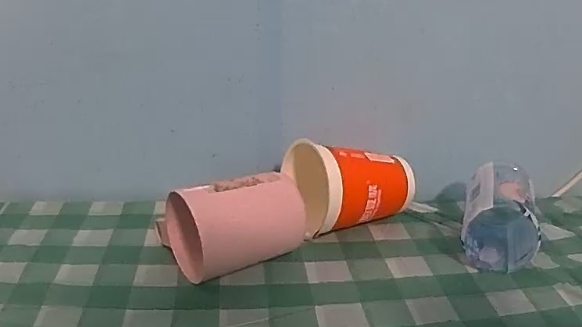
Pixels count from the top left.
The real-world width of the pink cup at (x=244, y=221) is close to 6.8 cm.
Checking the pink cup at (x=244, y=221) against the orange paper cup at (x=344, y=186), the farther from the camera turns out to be the orange paper cup.
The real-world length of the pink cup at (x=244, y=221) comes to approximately 11.6 cm.
